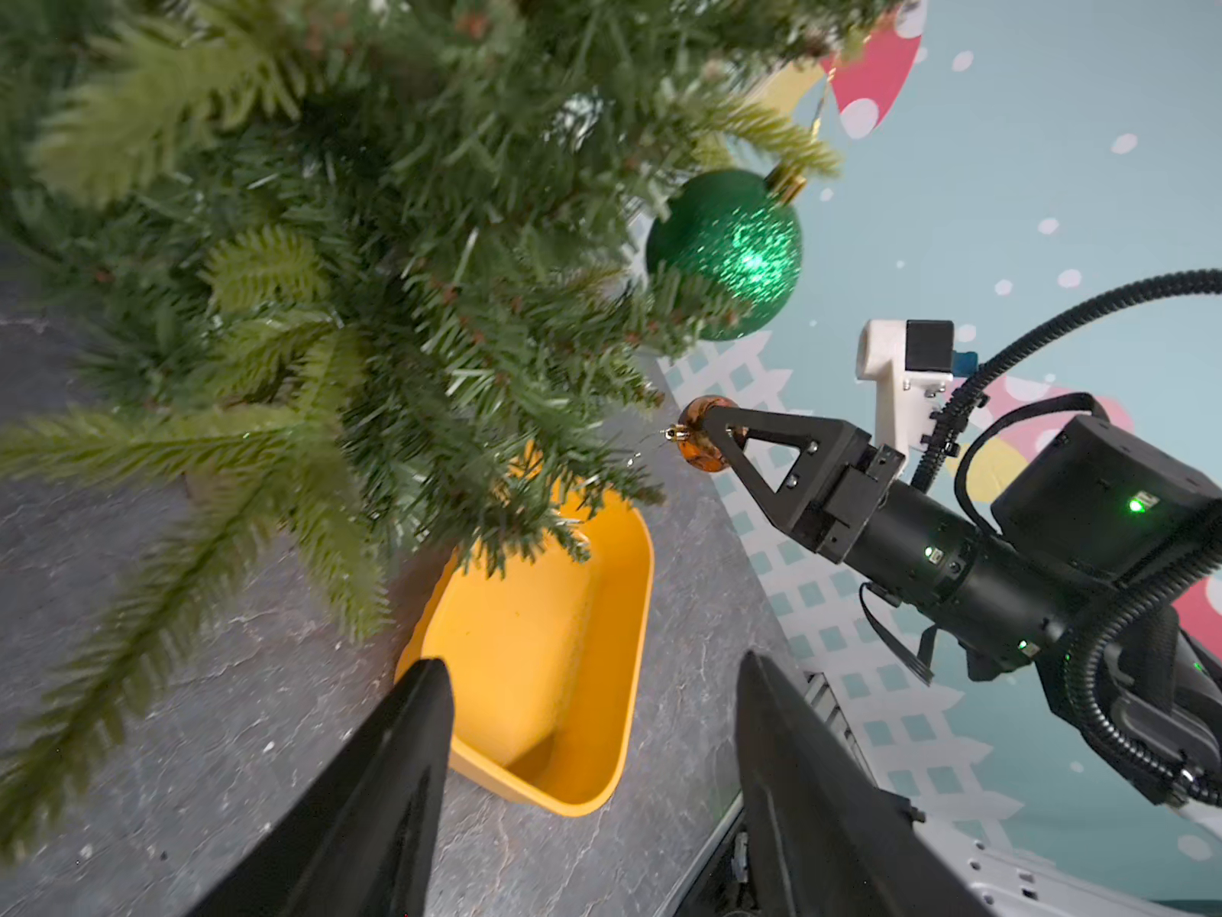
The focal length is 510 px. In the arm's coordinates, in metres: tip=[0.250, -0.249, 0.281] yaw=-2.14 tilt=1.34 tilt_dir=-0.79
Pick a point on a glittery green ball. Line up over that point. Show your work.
Glittery green ball: pixel (728, 237)
Where the gripper would land: (196, 885)
Gap right in the image ~ 0.016 m
Gap up in the image ~ 0.134 m
Image right, in the arm's axes = (cos(yaw), sin(yaw)) = (cos(-2.14), sin(-2.14)) = (-0.539, -0.842)
Image up, in the arm's axes = (-sin(yaw), cos(yaw)) = (0.842, -0.539)
Move = gap right * image right + gap up * image up = 0.016 * (-0.539, -0.842) + 0.134 * (0.842, -0.539) = (0.104, -0.086) m
Goal = tip + move = (0.250, -0.249) + (0.104, -0.086) = (0.354, -0.335) m
Distance to move = sqrt(0.104**2 + (-0.086)**2) = 0.135 m
Lined up before the move (within 0.02 m)? 0.135 >= 0.02, so no
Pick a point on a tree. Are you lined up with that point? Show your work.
Tree: pixel (321, 199)
Where the gripper would land: (196, 885)
Gap right in the image ~ -0.089 m (measured parallel to the ground, though from here the point appears right of the landing spot)
Gap up in the image ~ 0.153 m
Image right, in the arm's axes = (cos(yaw), sin(yaw)) = (cos(-2.14), sin(-2.14)) = (-0.539, -0.842)
Image up, in the arm's axes = (-sin(yaw), cos(yaw)) = (0.842, -0.539)
Move = gap right * image right + gap up * image up = -0.089 * (-0.539, -0.842) + 0.153 * (0.842, -0.539) = (0.177, -0.008) m
Goal = tip + move = (0.250, -0.249) + (0.177, -0.008) = (0.427, -0.257) m
Distance to move = sqrt(0.177**2 + (-0.008)**2) = 0.177 m
Lined up (within 0.02 m)? 0.177 >= 0.02, so no
